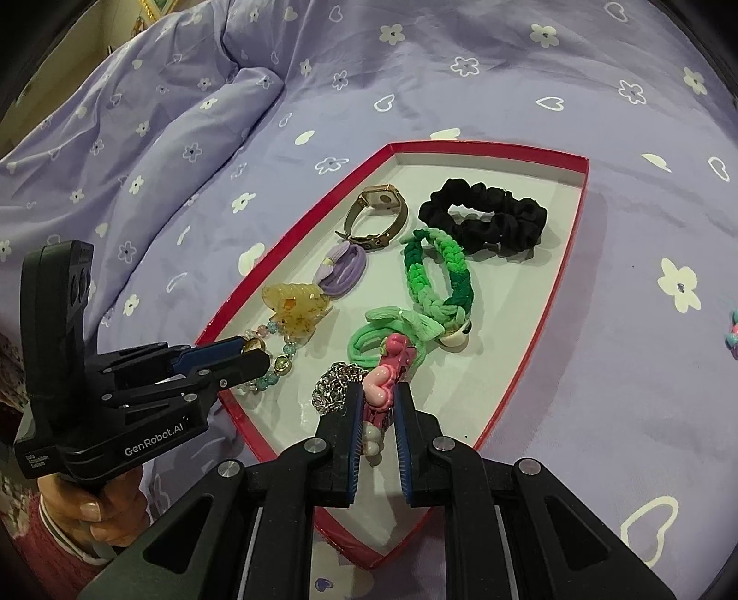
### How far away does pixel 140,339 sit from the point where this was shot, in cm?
about 28.2cm

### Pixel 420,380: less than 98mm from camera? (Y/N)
N

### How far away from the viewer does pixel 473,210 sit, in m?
about 0.188m

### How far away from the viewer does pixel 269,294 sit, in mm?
about 177mm

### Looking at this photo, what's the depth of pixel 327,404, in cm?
about 15.3cm

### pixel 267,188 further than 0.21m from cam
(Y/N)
Y

